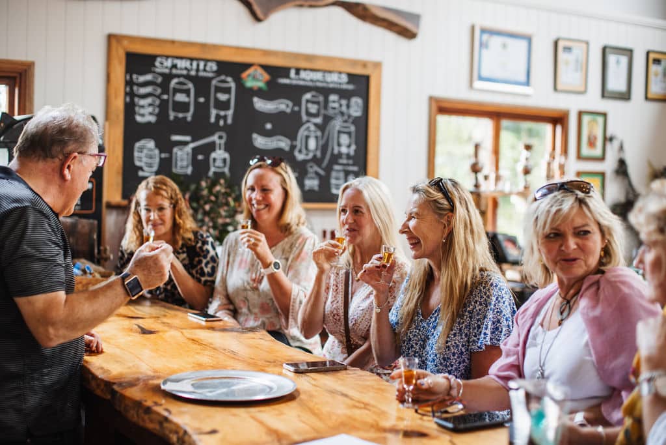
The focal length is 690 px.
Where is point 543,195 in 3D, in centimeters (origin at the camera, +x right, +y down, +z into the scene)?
(60, -8, 197)

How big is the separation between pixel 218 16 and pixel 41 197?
3.61 m

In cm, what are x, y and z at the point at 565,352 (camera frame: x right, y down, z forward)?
(60, 34, 179)

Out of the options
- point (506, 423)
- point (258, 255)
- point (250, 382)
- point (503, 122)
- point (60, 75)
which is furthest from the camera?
point (503, 122)

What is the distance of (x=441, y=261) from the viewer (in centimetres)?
247

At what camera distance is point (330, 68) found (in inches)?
222

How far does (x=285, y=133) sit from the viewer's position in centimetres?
553

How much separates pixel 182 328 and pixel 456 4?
14.2 ft

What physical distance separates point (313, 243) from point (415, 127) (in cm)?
275

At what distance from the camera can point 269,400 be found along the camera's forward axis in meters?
1.77

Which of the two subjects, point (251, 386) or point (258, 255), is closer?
point (251, 386)

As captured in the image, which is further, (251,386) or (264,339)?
(264,339)

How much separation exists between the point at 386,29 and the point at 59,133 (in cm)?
426

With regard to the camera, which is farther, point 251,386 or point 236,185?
point 236,185

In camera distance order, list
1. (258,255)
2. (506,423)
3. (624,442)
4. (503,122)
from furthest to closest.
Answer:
(503,122) > (258,255) > (506,423) > (624,442)

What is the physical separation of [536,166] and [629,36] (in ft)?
5.26

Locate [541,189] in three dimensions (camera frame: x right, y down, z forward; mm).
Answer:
(606, -96, 2002)

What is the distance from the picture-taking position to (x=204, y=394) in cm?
177

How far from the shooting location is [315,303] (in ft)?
9.82

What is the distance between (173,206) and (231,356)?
1.58 m

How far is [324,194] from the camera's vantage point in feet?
18.7

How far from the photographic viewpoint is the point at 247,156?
5391mm

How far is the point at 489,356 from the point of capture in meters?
2.25
